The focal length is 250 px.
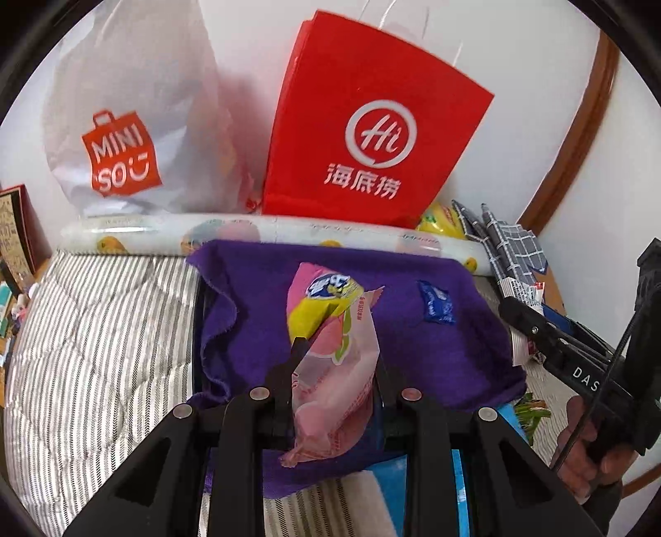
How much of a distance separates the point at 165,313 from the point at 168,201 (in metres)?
0.115

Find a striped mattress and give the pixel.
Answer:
[103,331]

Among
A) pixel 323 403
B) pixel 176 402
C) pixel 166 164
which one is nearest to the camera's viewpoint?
pixel 323 403

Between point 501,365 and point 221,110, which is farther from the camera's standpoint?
point 501,365

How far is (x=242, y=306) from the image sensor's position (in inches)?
8.77

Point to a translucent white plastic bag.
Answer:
(131, 123)

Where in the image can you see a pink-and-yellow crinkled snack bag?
[322, 296]

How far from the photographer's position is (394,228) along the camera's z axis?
319 mm

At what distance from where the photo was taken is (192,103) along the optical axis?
0.154 metres

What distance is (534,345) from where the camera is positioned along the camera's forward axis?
0.458 feet

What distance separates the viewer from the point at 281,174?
0.881 feet

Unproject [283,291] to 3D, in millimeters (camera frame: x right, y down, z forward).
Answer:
(-52, 10, 247)

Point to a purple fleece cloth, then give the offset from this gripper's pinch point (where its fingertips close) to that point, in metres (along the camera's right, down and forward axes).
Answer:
(445,364), offset (0.121, 0.056, 0.120)

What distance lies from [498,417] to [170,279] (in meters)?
0.278

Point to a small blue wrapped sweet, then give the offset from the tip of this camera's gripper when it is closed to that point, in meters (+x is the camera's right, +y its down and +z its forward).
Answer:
(436, 308), offset (0.120, -0.003, 0.155)

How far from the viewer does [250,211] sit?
1.078ft

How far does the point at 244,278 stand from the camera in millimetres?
240

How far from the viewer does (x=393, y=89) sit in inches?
8.12

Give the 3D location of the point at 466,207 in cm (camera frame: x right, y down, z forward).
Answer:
(30.3, -17.3, 51.8)

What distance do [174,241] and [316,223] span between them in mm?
152

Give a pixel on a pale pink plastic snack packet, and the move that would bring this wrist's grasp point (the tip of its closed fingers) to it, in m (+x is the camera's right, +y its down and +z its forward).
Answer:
(330, 397), offset (-0.002, 0.006, -0.047)

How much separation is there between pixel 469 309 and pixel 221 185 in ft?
1.132

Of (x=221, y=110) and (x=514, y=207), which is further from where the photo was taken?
(x=514, y=207)
